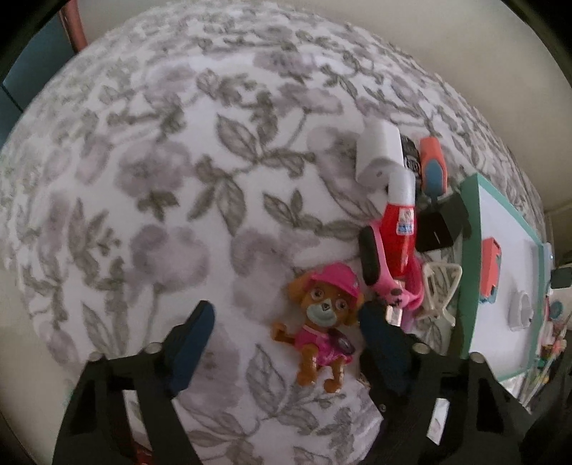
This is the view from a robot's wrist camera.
Is it the case that the spot at pixel (348, 328) is closer to the camera than the pink cap seen at (335, 276)? Write 1 for yes and 0 for no.
Answer:
0
how far the white charger cube seen at (377, 152) from the pink cap seen at (335, 276)
Answer:
Somewhere around 9.2cm.
Check whether the distance from the camera to the white charger cube seen at (377, 152) is below 8cm. Write 1 for yes and 0 for no.
Answer:
0
Depth order question: does the spot at pixel (271, 106) come after the spot at pixel (215, 327) going away from the camera? Write 1 for yes and 0 for no.
Answer:
1
Does the spot at pixel (366, 181) fall at a range of less than 40cm from the camera? Write 1 for yes and 0 for no.
Answer:
1
Check: the spot at pixel (360, 255) nearer than 7cm to camera? Write 1 for yes and 0 for no.
Answer:
0
So how far away from us is the spot at pixel (388, 74) in this picture?
Answer:
Somewhere near 21.9cm.
Along the viewing direction, how far away is the spot at pixel (226, 300)?
Answer:
It's 13.8cm away.
